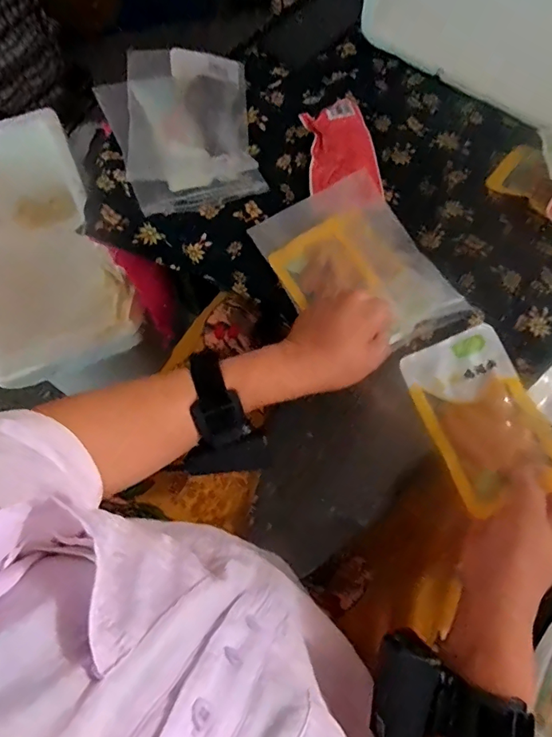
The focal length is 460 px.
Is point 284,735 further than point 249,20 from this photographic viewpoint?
No

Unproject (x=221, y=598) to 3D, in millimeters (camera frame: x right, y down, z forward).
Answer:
(-34, 144, 286)

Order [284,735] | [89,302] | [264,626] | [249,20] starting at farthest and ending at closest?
[249,20] → [89,302] → [264,626] → [284,735]

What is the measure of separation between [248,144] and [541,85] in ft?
1.16

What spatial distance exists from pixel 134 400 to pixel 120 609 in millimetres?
151

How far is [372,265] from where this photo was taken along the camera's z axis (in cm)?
43.9

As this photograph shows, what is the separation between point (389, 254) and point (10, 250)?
2.012 feet

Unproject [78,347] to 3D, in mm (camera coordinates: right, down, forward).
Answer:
(-275, -29, 634)

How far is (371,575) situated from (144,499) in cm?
21.8

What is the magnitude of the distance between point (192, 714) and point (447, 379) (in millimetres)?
299

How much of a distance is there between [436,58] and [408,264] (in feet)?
1.01

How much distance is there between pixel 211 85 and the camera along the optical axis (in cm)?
54.1

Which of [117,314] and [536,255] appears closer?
[536,255]

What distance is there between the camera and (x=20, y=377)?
0.61 metres

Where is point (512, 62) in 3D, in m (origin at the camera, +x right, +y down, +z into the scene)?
(0.277, -0.358, 0.533)

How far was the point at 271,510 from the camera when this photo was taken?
836 millimetres

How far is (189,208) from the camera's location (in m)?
0.48

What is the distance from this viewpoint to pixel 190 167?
1.613 ft

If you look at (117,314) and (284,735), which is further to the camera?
(117,314)

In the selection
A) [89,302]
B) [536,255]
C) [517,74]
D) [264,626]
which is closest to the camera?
[264,626]

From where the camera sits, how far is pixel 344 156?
1.653 feet

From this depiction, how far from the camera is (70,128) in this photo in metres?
1.03

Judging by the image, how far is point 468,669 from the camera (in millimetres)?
294
